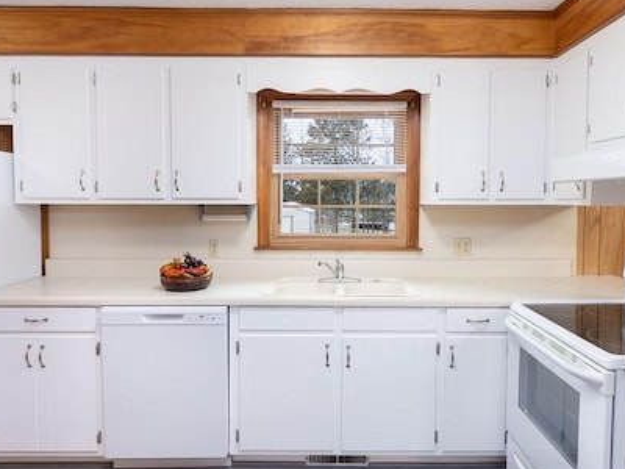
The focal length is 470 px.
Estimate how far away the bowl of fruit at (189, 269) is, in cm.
240.7
